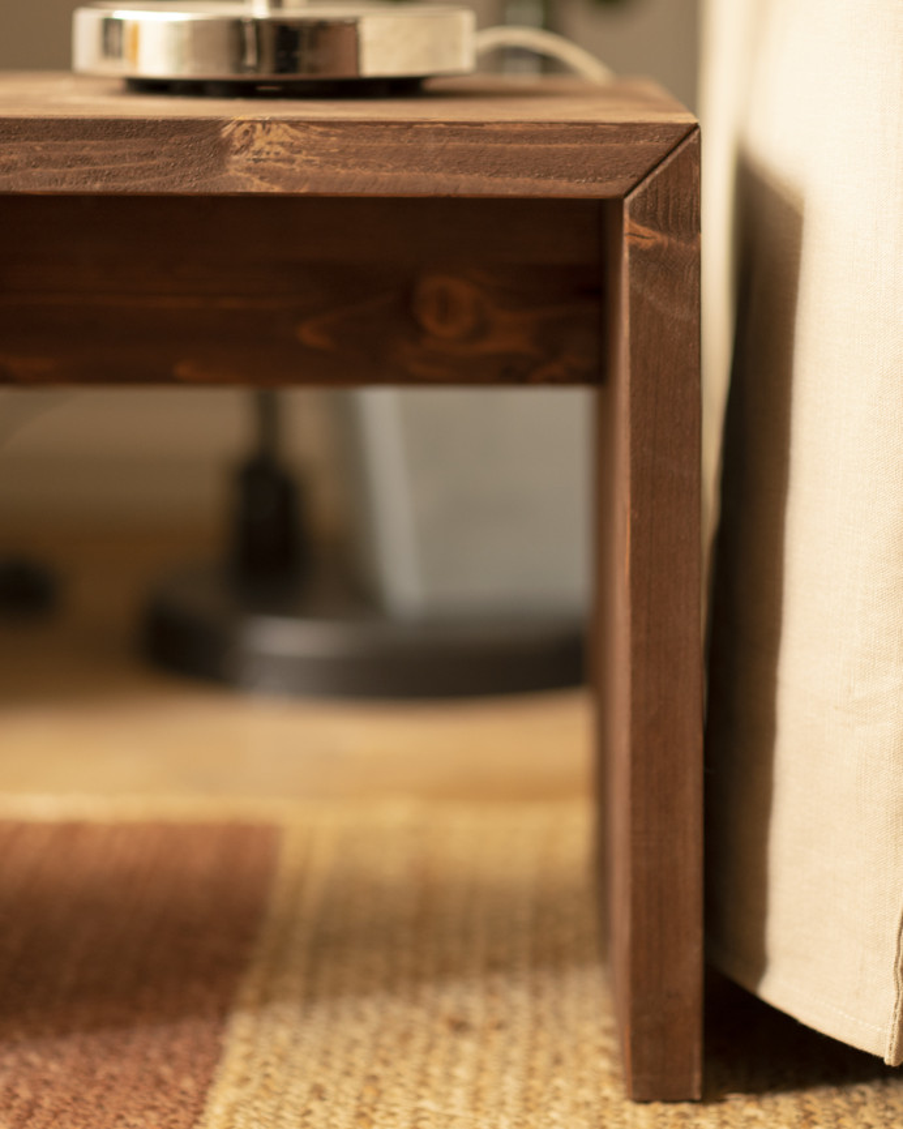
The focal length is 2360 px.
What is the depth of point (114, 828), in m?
1.192
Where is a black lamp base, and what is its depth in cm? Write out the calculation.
Position in the image: (347, 641)
Opposite edges: (148, 621), (582, 665)
Span in pixels = √((582 − 148)² + (665 − 621)²) = 436 px
True span ≈ 27.0 cm
Distance = focal length × true span ÷ span in pixels = 2360 × 27.0 ÷ 436 = 146.1 cm
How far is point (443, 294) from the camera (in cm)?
94.2
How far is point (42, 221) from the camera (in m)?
0.932
